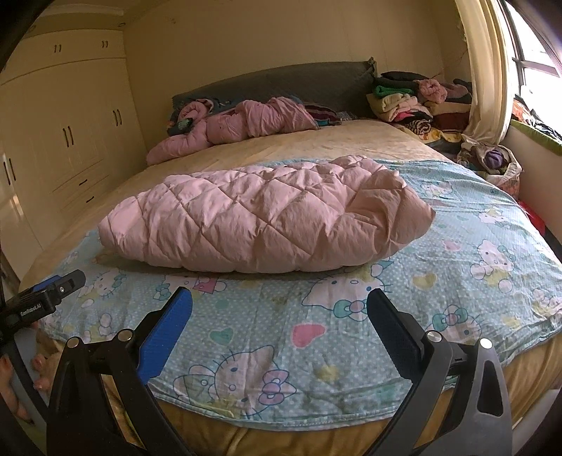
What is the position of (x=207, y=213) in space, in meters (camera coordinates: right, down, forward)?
(-0.101, -0.025, 0.289)

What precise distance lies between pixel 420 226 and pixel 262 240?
0.192 m

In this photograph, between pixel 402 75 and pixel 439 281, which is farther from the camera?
pixel 402 75

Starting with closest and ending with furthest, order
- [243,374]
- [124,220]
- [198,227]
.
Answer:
[243,374]
[198,227]
[124,220]

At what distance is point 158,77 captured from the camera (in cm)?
185.7

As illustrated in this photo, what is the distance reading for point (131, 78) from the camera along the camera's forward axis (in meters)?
1.829

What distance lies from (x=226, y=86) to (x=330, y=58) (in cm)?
112.1

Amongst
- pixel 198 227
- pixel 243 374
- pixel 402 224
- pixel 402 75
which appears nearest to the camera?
pixel 243 374

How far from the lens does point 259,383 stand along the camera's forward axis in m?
0.175

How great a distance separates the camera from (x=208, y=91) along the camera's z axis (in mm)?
1865

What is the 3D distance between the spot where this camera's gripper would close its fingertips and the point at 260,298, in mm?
146

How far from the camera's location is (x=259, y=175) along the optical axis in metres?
0.380

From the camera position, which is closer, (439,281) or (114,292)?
(439,281)

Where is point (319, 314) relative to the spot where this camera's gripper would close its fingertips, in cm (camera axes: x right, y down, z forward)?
(4.4, 5.9, 10.1)

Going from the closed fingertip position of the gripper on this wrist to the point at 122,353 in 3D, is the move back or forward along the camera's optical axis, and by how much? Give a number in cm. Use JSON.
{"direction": "back", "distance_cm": 7.5}

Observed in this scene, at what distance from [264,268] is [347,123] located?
1.562m

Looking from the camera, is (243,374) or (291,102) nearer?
(243,374)

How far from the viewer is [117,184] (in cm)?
199.8

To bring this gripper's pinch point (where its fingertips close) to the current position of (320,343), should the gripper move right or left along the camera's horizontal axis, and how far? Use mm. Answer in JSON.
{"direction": "right", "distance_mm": 41}

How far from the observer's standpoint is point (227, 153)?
1.153 m

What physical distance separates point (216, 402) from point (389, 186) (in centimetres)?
32.9

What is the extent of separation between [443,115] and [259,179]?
1.716 metres

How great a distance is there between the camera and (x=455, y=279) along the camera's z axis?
0.700 ft

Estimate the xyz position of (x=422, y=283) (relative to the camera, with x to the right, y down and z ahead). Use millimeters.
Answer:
(185, 68, 230)

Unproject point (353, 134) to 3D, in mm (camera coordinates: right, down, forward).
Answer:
(419, -552, 1092)

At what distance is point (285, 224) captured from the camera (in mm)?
257

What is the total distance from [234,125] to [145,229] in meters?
1.320
